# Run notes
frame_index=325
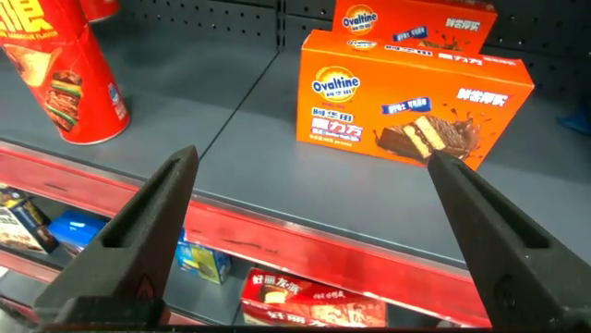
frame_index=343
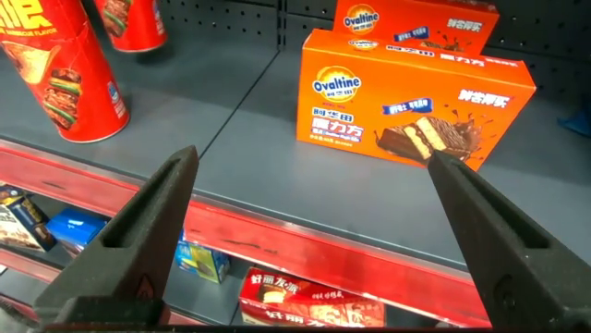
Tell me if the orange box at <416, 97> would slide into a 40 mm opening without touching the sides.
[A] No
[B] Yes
[A] No
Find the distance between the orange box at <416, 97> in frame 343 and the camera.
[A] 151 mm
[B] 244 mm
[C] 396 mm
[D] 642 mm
[B] 244 mm
